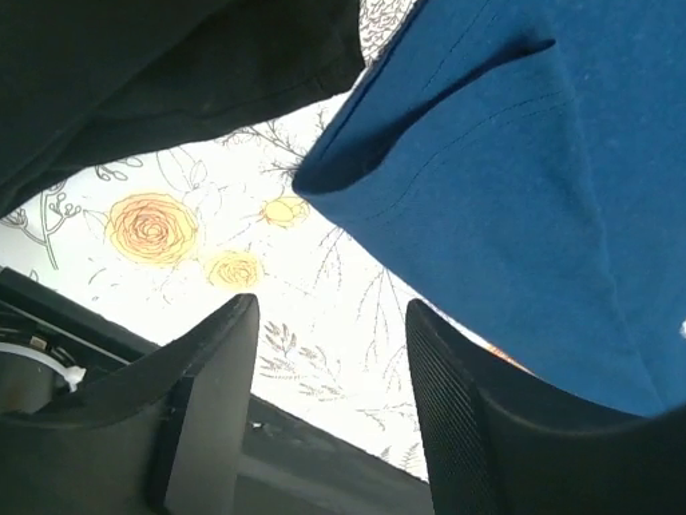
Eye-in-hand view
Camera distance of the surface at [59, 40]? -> Depth: 14.2 cm.
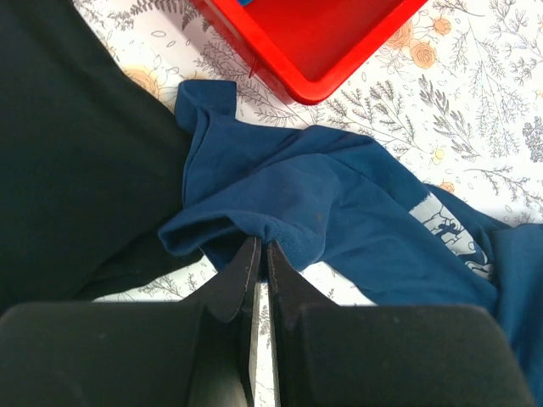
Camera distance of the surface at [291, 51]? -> Depth: 31.3 cm.
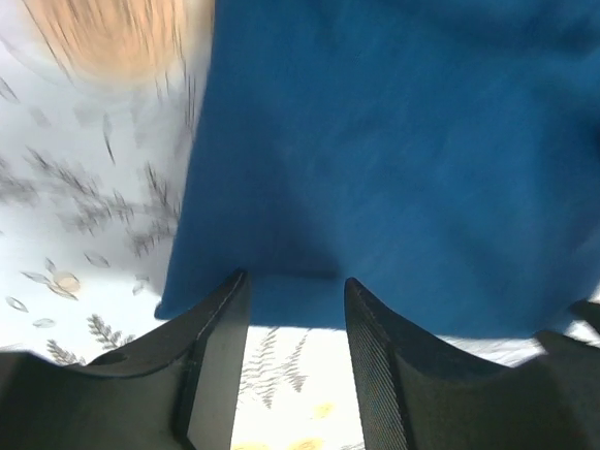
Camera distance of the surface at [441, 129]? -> Depth: 15.7 cm.
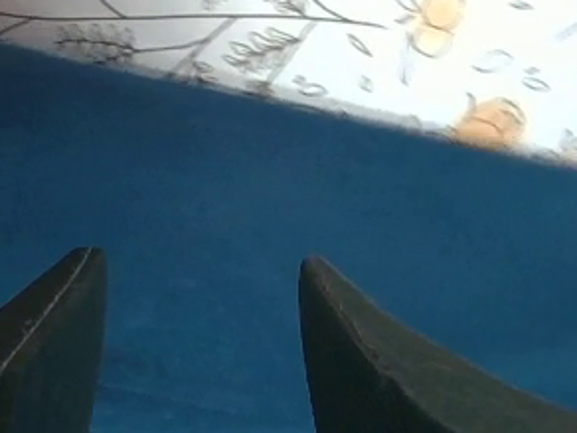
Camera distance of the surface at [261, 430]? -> Depth: 23.5 cm.
